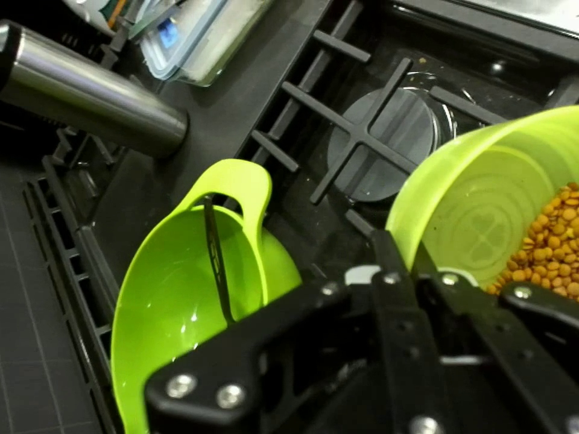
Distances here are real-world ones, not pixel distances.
Measured point to point, pixel (151,281) and pixel (168,311) are 3.0 centimetres apart.
Pixel (102,82) is more remote from the camera than pixel (485,348) by 43.2 centimetres.
In camera coordinates, pixel (168,311) has a depth of 40.1 centimetres.
The estimated distance from pixel (306,28) to pixel (485,348) is 44.3 centimetres.
The z-distance from the camera to pixel (151,281) is 40.1 centimetres.
